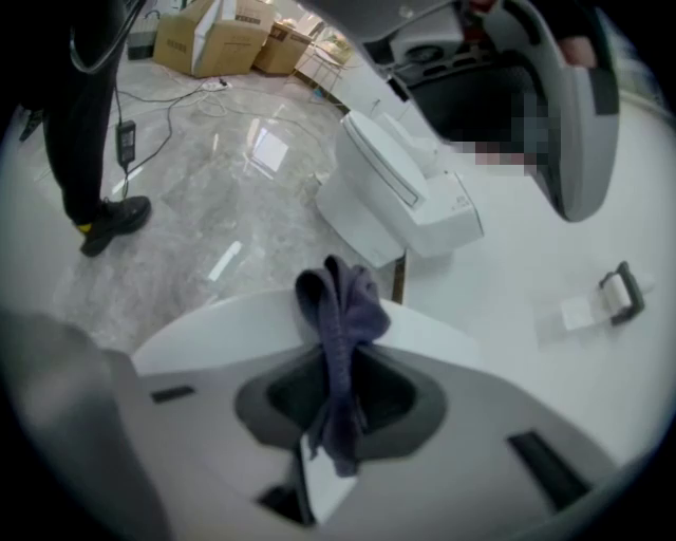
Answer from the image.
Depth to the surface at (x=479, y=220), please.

0.47 metres.

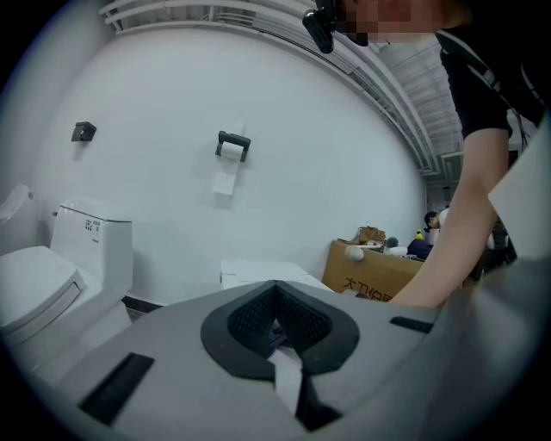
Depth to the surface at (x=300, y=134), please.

0.78 metres.

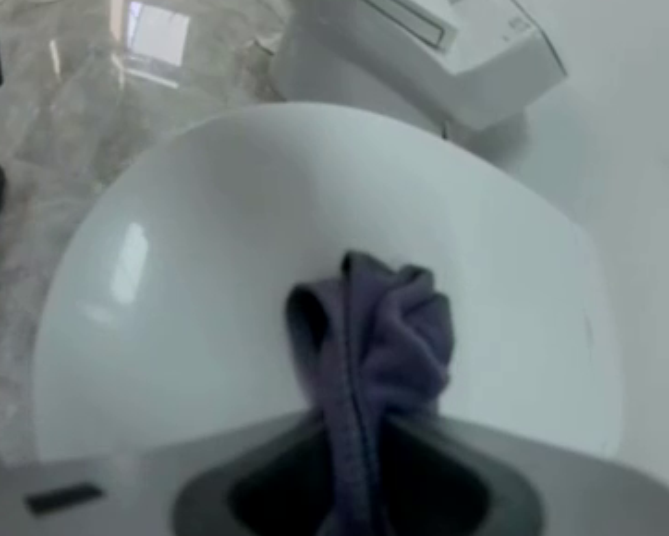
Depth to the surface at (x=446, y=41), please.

0.50 metres.

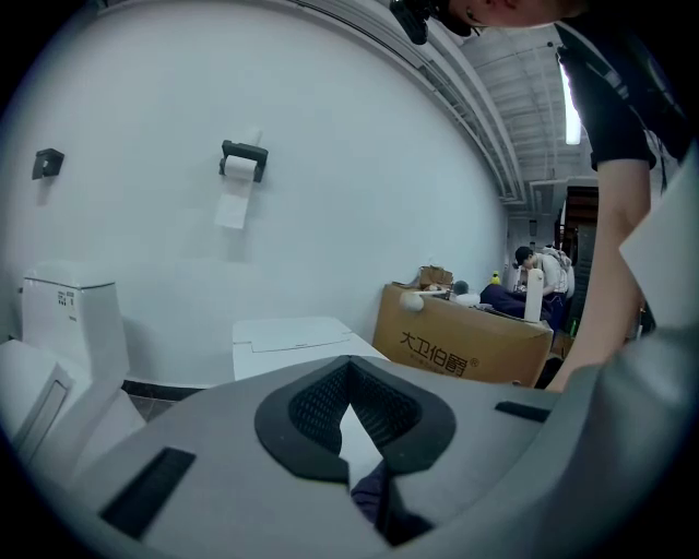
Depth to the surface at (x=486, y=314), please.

0.46 metres.

